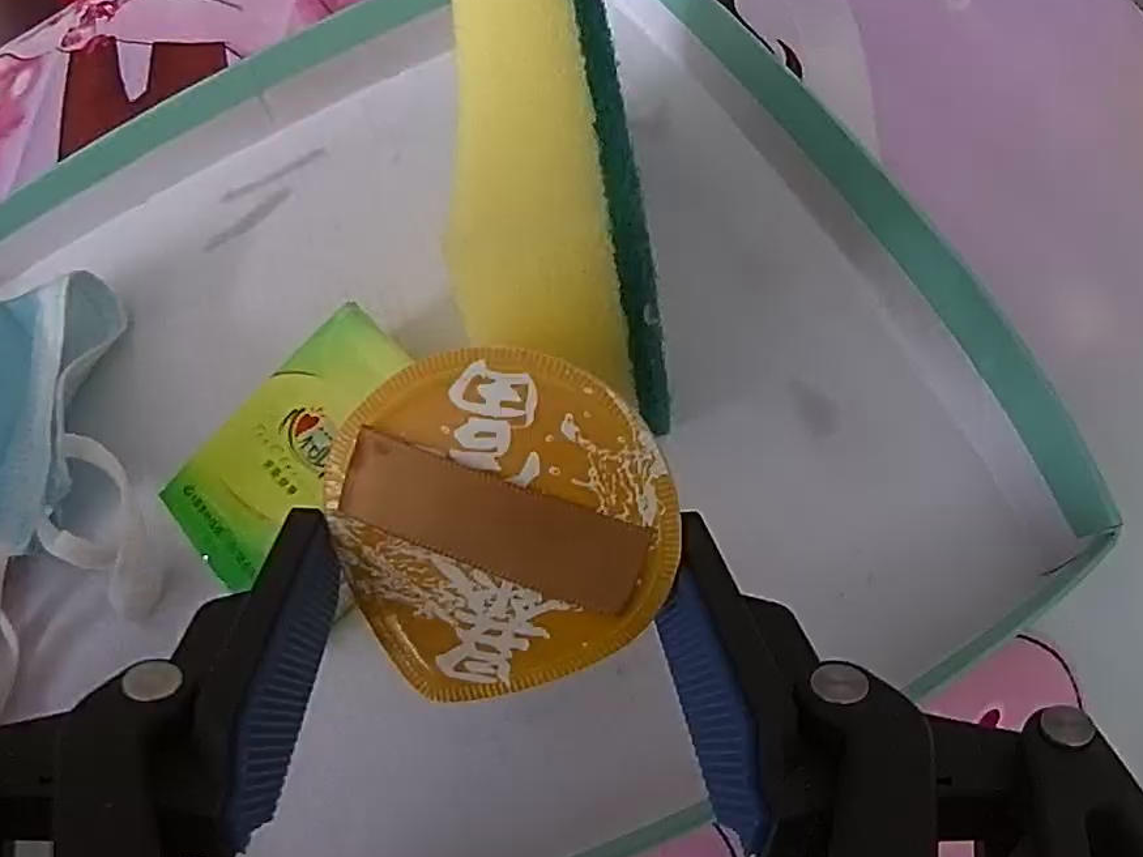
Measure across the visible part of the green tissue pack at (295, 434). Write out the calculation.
Physical size ≈ 6.3 cm
Endpoints: (194, 547), (387, 334)
Size in the image = √((387 − 194)² + (547 − 334)²) = 287 px
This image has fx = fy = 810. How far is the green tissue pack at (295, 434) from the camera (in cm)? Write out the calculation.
Depth = focal length × physical size ÷ size in the image = 810 × 6.3 ÷ 287 = 17.8 cm
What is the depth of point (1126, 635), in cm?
12.5
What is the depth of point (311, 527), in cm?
10.6
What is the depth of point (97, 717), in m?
0.07
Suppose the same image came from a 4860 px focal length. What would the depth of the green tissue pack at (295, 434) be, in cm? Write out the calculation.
Depth = focal length × physical size ÷ size in the image = 4860 × 6.3 ÷ 287 = 106.7 cm
